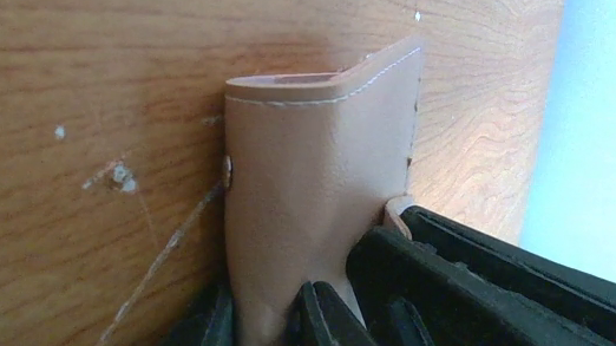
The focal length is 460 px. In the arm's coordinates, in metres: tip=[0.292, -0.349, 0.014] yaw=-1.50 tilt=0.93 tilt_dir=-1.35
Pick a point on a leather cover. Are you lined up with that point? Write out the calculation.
Leather cover: pixel (318, 143)
Going straight down, the gripper lands at: (264, 310)
Gap right in the image ≈ 0.003 m
Gap up in the image ≈ 0.037 m
Image right, in the arm's axes = (cos(yaw), sin(yaw)) = (cos(-1.50), sin(-1.50)) = (0.071, -0.997)
Image up, in the arm's axes = (-sin(yaw), cos(yaw)) = (0.997, 0.071)
Move = gap right × image right + gap up × image up = 0.003 × (0.071, -0.997) + 0.037 × (0.997, 0.071) = (0.037, 0.000) m
Target = tip + move = (0.292, -0.349) + (0.037, 0.000) = (0.329, -0.349) m
Length of the move = √(0.037² + 0.000²) = 0.037 m
Lined up (within 0.02 m)? 0.037 ≥ 0.02, so no
